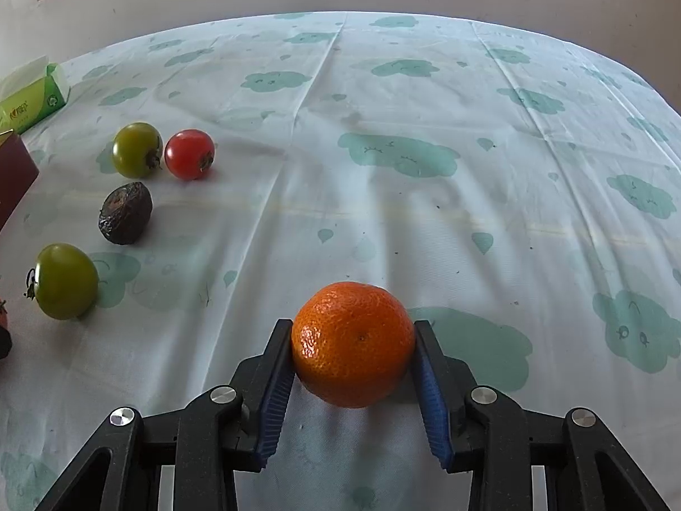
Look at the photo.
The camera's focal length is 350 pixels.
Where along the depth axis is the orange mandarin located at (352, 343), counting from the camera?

9.5 centimetres or so.

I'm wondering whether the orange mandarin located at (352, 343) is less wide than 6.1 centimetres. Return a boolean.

true

